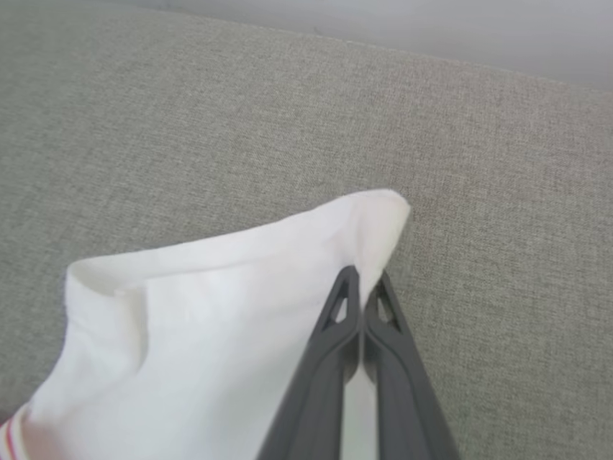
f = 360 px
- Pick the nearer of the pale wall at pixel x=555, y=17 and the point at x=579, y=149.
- the point at x=579, y=149
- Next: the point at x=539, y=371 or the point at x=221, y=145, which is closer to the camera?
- the point at x=539, y=371
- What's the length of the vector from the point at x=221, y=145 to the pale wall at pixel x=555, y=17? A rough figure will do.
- 29 cm
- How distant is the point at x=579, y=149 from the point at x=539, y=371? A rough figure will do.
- 12 cm
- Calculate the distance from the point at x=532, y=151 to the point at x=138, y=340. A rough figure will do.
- 20 cm
